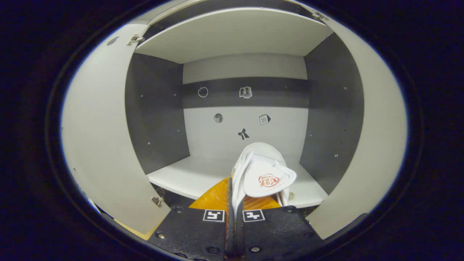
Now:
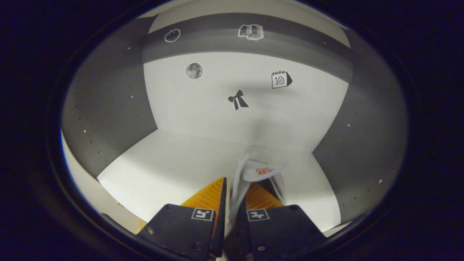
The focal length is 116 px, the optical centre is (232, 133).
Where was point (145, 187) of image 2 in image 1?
[189, 180]
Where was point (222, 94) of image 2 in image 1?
[234, 131]
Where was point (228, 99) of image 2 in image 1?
[238, 134]
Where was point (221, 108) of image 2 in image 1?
[234, 139]
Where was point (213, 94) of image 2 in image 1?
[229, 131]
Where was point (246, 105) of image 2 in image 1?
[248, 136]
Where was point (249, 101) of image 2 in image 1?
[249, 134]
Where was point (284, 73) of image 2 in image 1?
[265, 115]
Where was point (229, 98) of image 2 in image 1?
[238, 133]
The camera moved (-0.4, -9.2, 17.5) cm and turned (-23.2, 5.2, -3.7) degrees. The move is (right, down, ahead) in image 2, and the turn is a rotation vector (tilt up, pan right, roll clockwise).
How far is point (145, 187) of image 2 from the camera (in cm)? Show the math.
Match in image 1: (189, 180)
Lens distortion: too large to triangulate
Depth by eye ≈ 14.1 cm
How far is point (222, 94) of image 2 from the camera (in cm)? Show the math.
Match in image 1: (234, 131)
Lens distortion: too large to triangulate
Depth by eye ≈ 22.6 cm
